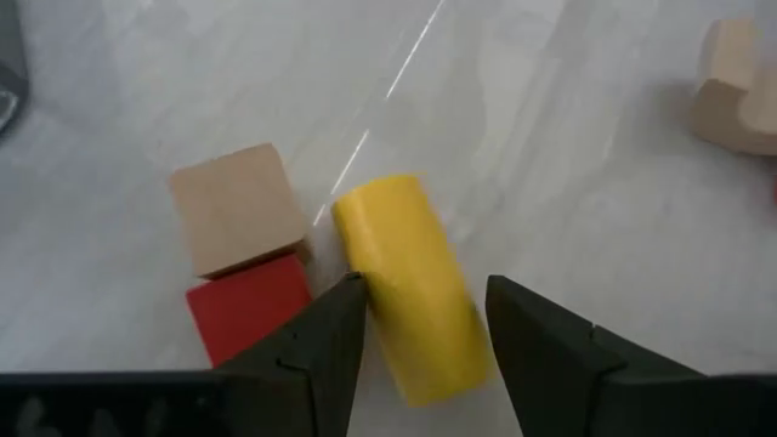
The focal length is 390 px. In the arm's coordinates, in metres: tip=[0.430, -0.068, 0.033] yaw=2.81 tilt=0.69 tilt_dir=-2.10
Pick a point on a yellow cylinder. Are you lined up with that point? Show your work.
Yellow cylinder: pixel (408, 302)
Spot straight below the gripper: (428, 290)
Error right in the picture ≈ -0.006 m
Error up in the picture ≈ -0.004 m
Picture right, in the arm's axes = (cos(yaw), sin(yaw)) = (cos(2.81), sin(2.81)) = (-0.946, 0.326)
Picture up, in the arm's axes = (-sin(yaw), cos(yaw)) = (-0.326, -0.946)
Move = error right * picture right + error up * picture up = -0.006 * (-0.946, 0.326) + (-0.004) * (-0.326, -0.946) = (0.007, 0.002) m
Target = tip + move = (0.430, -0.068) + (0.007, 0.002) = (0.437, -0.066) m
Length of the move = sqrt(0.007^2 + 0.002^2) = 0.007 m
Lined up (within 0.02 m)? 0.007 < 0.02, so yes
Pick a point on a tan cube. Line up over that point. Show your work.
Tan cube: pixel (237, 225)
Spot straight below the gripper: (428, 290)
Error right in the picture ≈ -0.050 m
Error up in the picture ≈ 0.013 m
Picture right, in the arm's axes = (cos(yaw), sin(yaw)) = (cos(2.81), sin(2.81)) = (-0.946, 0.326)
Picture up, in the arm's axes = (-sin(yaw), cos(yaw)) = (-0.326, -0.946)
Move = error right * picture right + error up * picture up = -0.050 * (-0.946, 0.326) + 0.013 * (-0.326, -0.946) = (0.043, -0.029) m
Target = tip + move = (0.430, -0.068) + (0.043, -0.029) = (0.473, -0.097) m
Length of the move = sqrt(0.043^2 + (-0.029)^2) = 0.052 m
Lined up before the move (within 0.02 m)? 0.052 >= 0.02, so no
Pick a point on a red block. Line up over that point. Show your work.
Red block: pixel (249, 308)
Spot straight below the gripper: (428, 290)
Error right in the picture ≈ -0.046 m
Error up in the picture ≈ -0.006 m
Picture right, in the arm's axes = (cos(yaw), sin(yaw)) = (cos(2.81), sin(2.81)) = (-0.946, 0.326)
Picture up, in the arm's axes = (-sin(yaw), cos(yaw)) = (-0.326, -0.946)
Move = error right * picture right + error up * picture up = -0.046 * (-0.946, 0.326) + (-0.006) * (-0.326, -0.946) = (0.045, -0.009) m
Target = tip + move = (0.430, -0.068) + (0.045, -0.009) = (0.475, -0.077) m
Length of the move = sqrt(0.045^2 + (-0.009)^2) = 0.046 m
Lined up before the move (within 0.02 m)? 0.046 >= 0.02, so no
